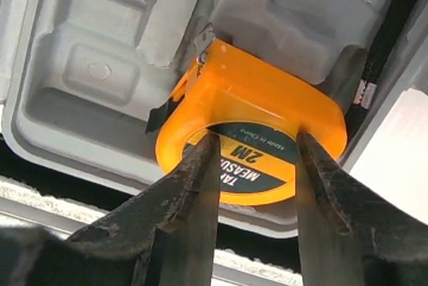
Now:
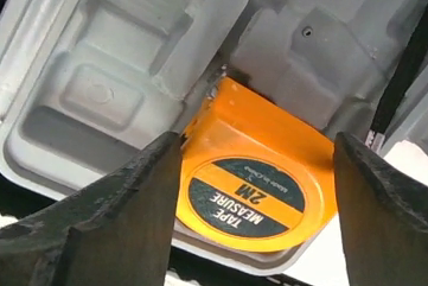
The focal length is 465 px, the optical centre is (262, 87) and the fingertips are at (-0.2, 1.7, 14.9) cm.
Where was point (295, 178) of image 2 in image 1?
[291, 135]
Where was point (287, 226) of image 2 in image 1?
[284, 180]
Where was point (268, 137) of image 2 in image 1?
[261, 98]
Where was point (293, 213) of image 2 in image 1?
[289, 167]
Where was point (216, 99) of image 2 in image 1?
[206, 64]
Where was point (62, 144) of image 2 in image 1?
[67, 122]
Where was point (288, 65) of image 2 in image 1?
[271, 21]
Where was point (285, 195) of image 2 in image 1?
[281, 152]
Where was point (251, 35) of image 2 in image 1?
out of view
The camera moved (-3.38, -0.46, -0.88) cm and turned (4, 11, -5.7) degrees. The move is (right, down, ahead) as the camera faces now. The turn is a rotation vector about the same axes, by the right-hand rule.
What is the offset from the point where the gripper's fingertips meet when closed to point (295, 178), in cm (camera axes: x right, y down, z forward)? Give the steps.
Match in image 1: (291, 135)
Lens distortion: small
Without the rotation = (291, 135) rotated by (-4, -11, 5.7) degrees = (195, 167)
Parallax in x = 195 - 295 = -100 px
Pixels from centre = 195 - 262 = -67 px
Depth = (focal length * move right - pixels from centre * move ahead) / parallax = (465 * (-3.38) - (-67) * (-0.88)) / (-100) = (-1571.7 - 58.96) / (-100) = -1630.66 / (-100) = 16.3 cm
Right of the camera = (x - centre x) * depth / focal length = (295 - 262) * 16.3 / 465 = 1.2 cm
Down from the camera = (y - centre y) * depth / focal length = (178 - 87) * 16.3 / 465 = 3.2 cm
From the fingertips = (right, down, depth) - fingertips = (1.2, 3.2, 16.3) - (-0.2, 1.7, 14.9) = (1.4, 1.5, 1.4) cm
Is that point where the fingertips would close? no
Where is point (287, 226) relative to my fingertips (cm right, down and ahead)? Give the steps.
Match in image 1: (284, 180)
Lens distortion: small
Without the rotation = (284, 180) rotated by (-4, -11, 5.7) degrees = (183, 213)
Parallax in x = 183 - 287 = -104 px
Pixels from centre = 183 - 262 = -79 px
Depth = (focal length * move right - pixels from centre * move ahead) / parallax = (465 * (-3.38) - (-79) * (-0.88)) / (-104) = (-1571.7 - 69.52) / (-104) = -1641.22 / (-104) = 15.8 cm
Right of the camera = (x - centre x) * depth / focal length = (287 - 262) * 15.8 / 465 = 0.8 cm
Down from the camera = (y - centre y) * depth / focal length = (226 - 87) * 15.8 / 465 = 4.7 cm
From the fingertips = (right, down, depth) - fingertips = (0.8, 4.7, 15.8) - (-0.2, 1.7, 14.9) = (1.0, 3.0, 0.9) cm
Is that point where the fingertips would close? no
